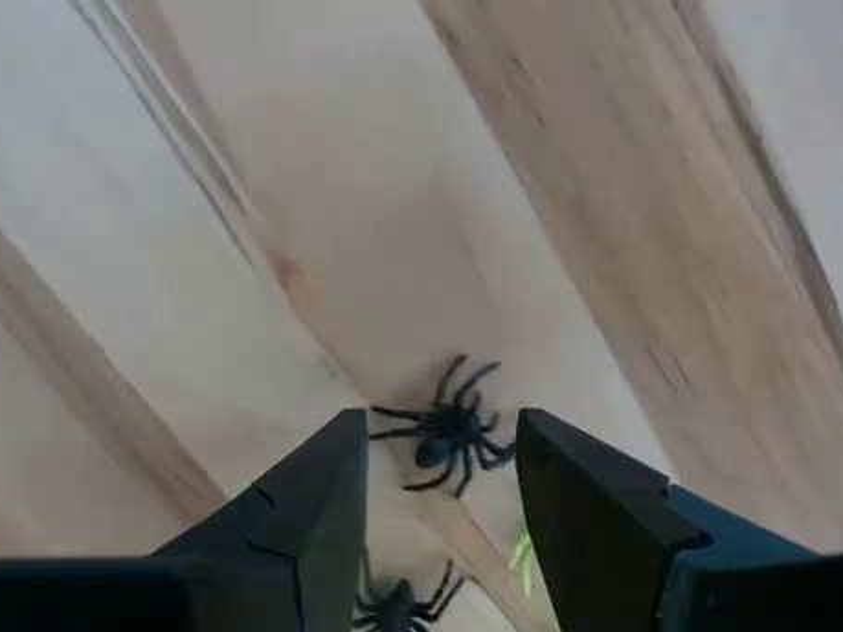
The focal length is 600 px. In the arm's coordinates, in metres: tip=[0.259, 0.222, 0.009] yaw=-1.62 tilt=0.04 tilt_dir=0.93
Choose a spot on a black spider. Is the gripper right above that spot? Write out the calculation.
Black spider: at (450, 430)
Spot straight below the gripper: (448, 389)
Gap right in the picture ≈ 0.001 m
Gap up in the picture ≈ -0.009 m
Picture right, in the arm's axes = (cos(yaw), sin(yaw)) = (cos(-1.62), sin(-1.62)) = (-0.049, -0.999)
Picture up, in the arm's axes = (-sin(yaw), cos(yaw)) = (0.999, -0.049)
Move = gap right * picture right + gap up * picture up = 0.001 * (-0.049, -0.999) + (-0.009) * (0.999, -0.049) = (-0.009, -0.001) m
Target = tip + move = (0.259, 0.222) + (-0.009, -0.001) = (0.250, 0.221) m
Distance to move = sqrt((-0.009)^2 + (-0.001)^2) = 0.009 m
Lined up (within 0.02 m)? 0.009 < 0.02, so yes
